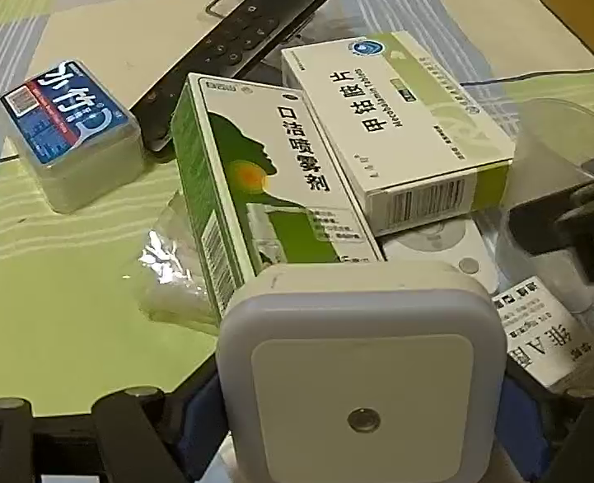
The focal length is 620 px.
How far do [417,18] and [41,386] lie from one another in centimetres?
31.8

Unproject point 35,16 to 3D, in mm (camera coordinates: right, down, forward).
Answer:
(-204, -167, 418)

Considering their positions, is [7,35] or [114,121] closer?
[114,121]

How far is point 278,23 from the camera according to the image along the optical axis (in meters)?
0.31

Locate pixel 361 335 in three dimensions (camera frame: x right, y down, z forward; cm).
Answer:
(1.2, 1.8, 11.8)

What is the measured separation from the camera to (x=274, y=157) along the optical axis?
23.0 centimetres

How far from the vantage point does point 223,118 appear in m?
0.23

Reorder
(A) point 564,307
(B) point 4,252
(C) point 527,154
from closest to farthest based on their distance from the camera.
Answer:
(C) point 527,154 < (A) point 564,307 < (B) point 4,252

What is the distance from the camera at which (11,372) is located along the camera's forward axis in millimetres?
223

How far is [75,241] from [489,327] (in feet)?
0.68

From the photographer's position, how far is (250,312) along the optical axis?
0.389 ft

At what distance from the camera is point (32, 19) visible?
16.37 inches

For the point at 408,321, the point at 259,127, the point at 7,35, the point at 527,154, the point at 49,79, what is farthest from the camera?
the point at 7,35

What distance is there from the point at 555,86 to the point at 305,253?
0.719 ft

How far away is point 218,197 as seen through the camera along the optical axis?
206mm

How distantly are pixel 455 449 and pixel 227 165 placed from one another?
0.13m

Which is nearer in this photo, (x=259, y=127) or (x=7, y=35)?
(x=259, y=127)

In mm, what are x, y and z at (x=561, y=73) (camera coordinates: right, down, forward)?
(161, -103, 342)

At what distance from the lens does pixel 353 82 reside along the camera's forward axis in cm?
27.3

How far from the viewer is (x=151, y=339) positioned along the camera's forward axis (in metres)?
0.23

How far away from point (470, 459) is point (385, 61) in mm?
208

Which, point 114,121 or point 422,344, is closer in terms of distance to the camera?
point 422,344

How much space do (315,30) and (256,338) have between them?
285mm
